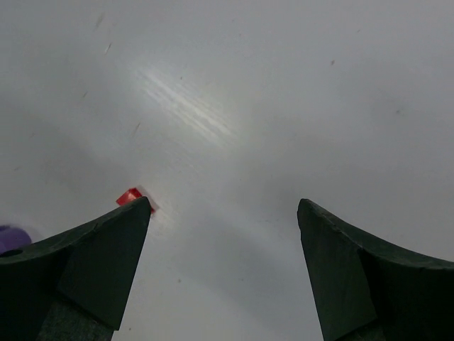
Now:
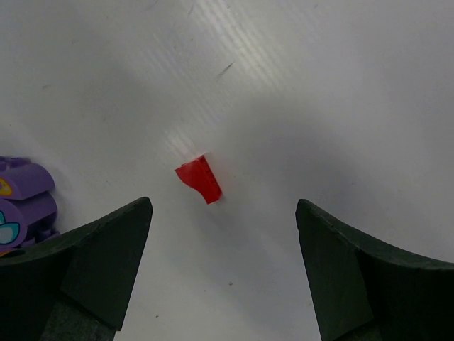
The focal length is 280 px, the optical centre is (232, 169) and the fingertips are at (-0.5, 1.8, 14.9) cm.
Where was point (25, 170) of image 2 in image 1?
[7, 232]
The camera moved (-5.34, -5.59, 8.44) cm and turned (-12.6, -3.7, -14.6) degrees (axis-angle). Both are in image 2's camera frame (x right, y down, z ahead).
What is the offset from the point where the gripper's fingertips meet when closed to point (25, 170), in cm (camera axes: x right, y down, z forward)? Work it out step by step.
Same point in image 1: (7, 232)
Lens distortion: small
Corrected for the turn = (7, 232) rotated by (12.6, 3.7, 14.6) degrees = (35, 115)
Parallax in y = 115 - 170 = -55 px
Pixels from centre = 115 - 169 = -54 px
Depth = (focal length * move down - pixels from centre * move ahead) / parallax = (280 * (-5.59) - (-54) * 8.44) / (-55) = (-1565.2 - (-455.76)) / (-55) = -1109.44 / (-55) = 20.2 cm
Right of the camera ≈ -15.2 cm
Down from the camera ≈ 0.1 cm
Offset = (right, down, depth) - fingertips = (-15.2, 0.1, 20.2) - (-0.5, 1.8, 14.9) = (-14.7, -1.7, 5.3) cm
Between the fingers? no
